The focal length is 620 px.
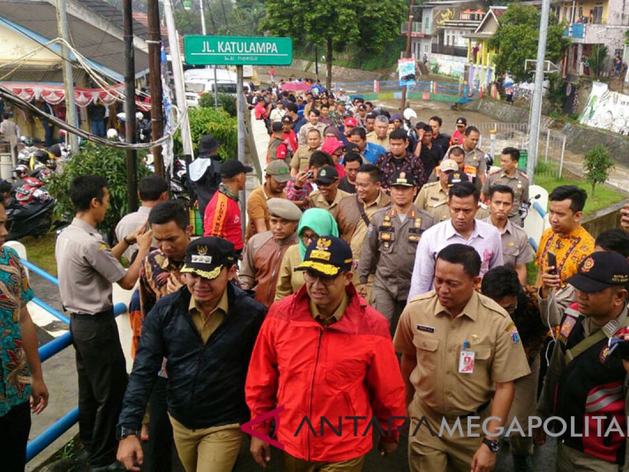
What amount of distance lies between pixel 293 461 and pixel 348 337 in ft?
2.36

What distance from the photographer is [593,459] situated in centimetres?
335

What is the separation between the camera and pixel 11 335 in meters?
3.50

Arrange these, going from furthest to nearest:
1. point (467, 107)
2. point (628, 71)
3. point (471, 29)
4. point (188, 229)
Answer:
point (471, 29), point (467, 107), point (628, 71), point (188, 229)

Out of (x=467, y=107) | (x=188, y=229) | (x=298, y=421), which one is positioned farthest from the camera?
(x=467, y=107)

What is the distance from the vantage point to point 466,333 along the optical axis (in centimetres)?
342

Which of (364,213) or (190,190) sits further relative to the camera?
(190,190)

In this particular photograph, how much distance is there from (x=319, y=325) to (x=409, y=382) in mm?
1012

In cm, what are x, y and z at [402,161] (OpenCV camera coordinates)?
(115, -96, 806)

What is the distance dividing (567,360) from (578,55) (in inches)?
1537

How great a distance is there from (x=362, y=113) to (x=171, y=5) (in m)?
7.52

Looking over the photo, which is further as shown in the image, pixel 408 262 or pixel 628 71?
pixel 628 71

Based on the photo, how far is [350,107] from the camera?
79.1 feet

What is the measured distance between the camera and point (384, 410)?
3.22 metres

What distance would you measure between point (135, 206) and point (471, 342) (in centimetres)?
658

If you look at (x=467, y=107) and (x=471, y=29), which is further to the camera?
(x=471, y=29)

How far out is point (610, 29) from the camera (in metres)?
35.2

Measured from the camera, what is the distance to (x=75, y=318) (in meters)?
4.29

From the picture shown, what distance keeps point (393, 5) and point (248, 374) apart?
110ft

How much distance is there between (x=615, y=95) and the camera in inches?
1180

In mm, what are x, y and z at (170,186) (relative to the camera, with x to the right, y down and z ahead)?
(-2687, -931, 11694)

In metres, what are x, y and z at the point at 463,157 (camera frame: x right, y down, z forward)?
(1.97, -1.04, 8.20)

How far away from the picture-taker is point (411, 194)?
5.46 meters
